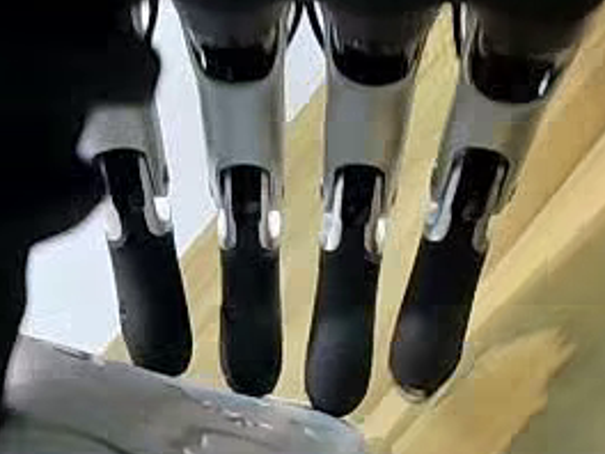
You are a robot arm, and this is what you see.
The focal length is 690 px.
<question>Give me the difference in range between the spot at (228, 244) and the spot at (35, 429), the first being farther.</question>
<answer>Roughly 5.5 cm farther from the camera.</answer>
